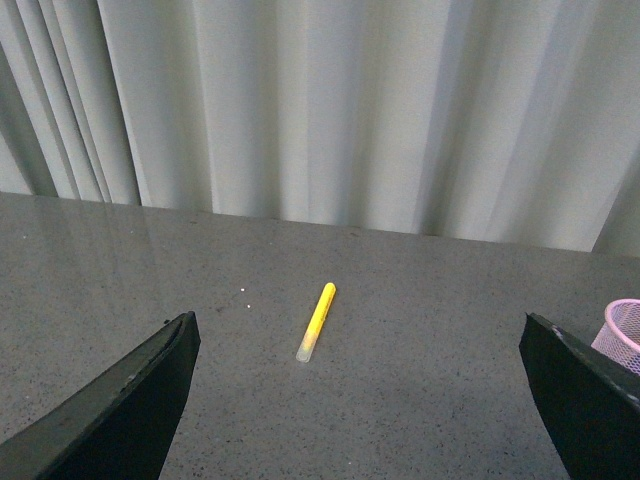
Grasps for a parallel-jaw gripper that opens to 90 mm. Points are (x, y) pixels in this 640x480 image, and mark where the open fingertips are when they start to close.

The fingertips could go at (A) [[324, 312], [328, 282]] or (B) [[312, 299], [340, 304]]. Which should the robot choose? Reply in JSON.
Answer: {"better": "B", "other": "finger_hits_object"}

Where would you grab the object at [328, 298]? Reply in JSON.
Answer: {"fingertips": [[307, 313], [334, 319]]}

